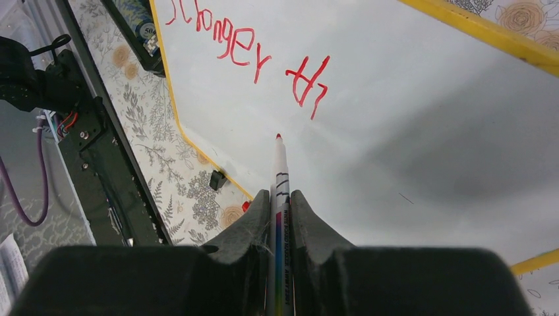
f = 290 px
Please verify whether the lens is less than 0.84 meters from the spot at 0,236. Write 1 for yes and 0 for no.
1
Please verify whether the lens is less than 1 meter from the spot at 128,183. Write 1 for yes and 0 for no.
1
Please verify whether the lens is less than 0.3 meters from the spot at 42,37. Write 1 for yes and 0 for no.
0
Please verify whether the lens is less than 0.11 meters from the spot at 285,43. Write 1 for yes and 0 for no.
0
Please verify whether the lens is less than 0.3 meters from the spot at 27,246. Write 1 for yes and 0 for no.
0
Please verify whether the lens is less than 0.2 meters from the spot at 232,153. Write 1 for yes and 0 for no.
0
